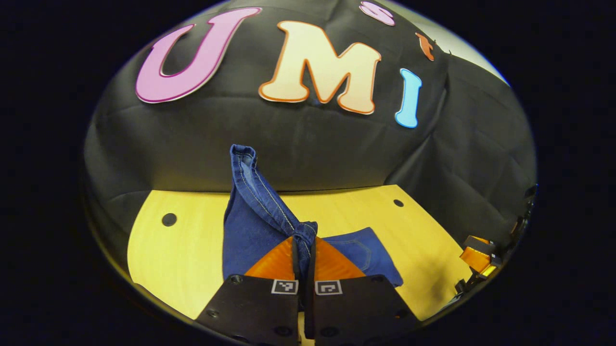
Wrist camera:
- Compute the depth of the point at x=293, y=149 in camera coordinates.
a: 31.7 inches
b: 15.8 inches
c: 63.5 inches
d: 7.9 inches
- b
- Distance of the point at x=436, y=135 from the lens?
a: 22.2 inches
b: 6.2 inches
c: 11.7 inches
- a
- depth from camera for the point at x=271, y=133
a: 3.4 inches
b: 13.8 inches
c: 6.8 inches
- b
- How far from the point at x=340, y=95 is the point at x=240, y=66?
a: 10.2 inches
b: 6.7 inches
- a
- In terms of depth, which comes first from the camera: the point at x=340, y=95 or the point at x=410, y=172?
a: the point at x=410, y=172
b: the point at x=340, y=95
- b
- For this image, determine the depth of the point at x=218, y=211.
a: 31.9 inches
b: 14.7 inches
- b
